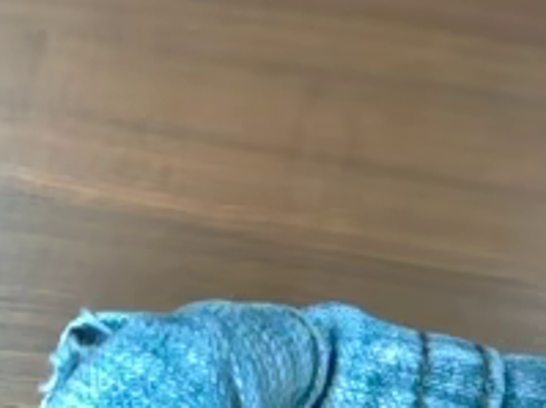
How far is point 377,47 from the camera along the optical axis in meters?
0.56

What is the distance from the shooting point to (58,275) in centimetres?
50.5

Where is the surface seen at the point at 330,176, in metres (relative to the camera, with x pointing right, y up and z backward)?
(0.033, 0.017, -0.543)

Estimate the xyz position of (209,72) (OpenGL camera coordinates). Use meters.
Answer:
(-0.040, 0.081, -0.544)

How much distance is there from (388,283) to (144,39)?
20.8 centimetres

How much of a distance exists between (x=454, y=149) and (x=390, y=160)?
0.04m

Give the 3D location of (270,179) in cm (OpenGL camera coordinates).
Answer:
(-0.3, 1.5, -53.6)

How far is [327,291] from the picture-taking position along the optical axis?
20.78 inches

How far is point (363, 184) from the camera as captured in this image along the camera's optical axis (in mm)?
545

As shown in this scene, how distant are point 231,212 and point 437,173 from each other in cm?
12.9

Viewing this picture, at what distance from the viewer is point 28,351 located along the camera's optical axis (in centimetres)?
49.3

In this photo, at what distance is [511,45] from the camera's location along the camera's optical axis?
0.58m

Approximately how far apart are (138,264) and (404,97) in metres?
0.19

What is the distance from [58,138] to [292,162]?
0.14 metres

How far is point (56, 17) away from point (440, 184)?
256mm

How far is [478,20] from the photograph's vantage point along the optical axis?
57.9cm

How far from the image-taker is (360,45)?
0.56 metres

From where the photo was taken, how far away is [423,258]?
0.54 m
